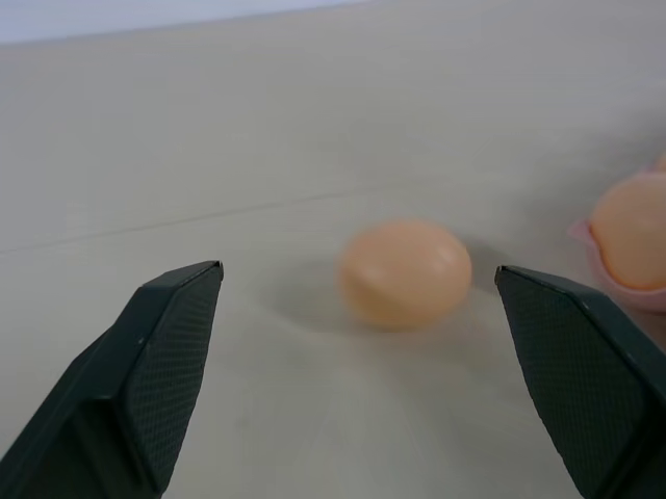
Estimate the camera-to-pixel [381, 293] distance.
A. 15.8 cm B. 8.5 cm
A. 15.8 cm
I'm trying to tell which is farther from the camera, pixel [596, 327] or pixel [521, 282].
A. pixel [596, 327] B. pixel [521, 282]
B. pixel [521, 282]
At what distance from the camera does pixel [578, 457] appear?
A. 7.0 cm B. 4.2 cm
A. 7.0 cm
